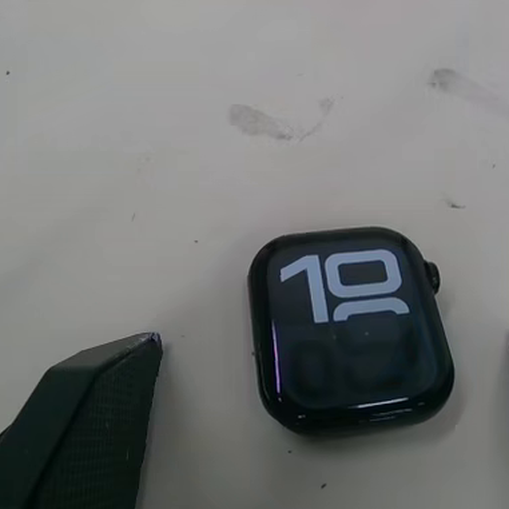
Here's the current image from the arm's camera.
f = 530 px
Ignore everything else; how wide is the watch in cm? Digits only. 3.3
